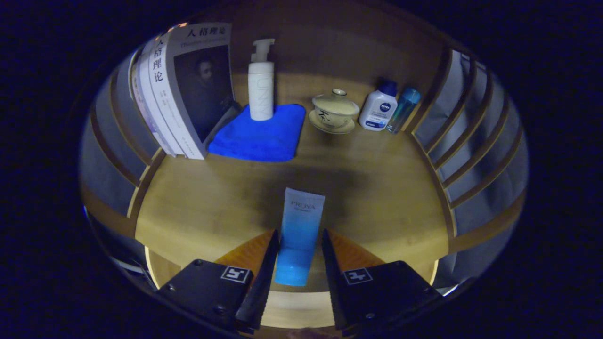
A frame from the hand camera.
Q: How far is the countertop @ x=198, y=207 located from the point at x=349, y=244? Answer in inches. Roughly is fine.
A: My estimate is 7 inches.
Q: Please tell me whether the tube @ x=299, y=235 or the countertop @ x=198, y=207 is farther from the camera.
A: I think the countertop.
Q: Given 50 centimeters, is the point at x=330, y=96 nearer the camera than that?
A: yes
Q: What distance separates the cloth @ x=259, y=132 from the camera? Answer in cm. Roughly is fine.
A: 22 centimeters or so.
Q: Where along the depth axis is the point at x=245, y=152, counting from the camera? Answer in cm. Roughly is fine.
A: I'd estimate 20 centimeters.
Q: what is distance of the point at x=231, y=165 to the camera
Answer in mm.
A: Around 197 millimeters.
